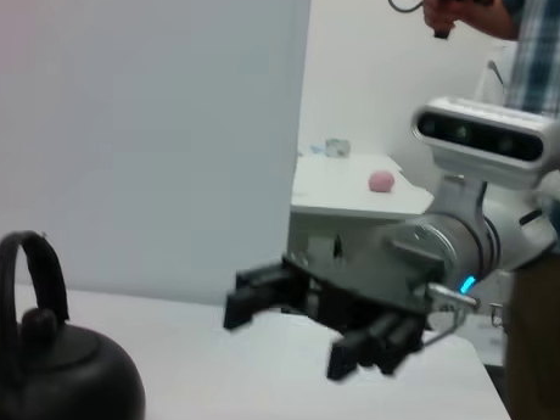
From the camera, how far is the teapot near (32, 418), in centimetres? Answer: roughly 38.0 cm
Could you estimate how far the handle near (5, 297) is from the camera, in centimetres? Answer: roughly 39.0 cm
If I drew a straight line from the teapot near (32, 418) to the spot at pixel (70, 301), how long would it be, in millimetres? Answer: roughly 422 mm
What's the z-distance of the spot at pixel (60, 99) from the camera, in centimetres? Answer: roughly 78.9 cm
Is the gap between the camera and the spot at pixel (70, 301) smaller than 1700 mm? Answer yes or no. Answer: yes
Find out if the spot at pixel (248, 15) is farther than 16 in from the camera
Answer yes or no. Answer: yes
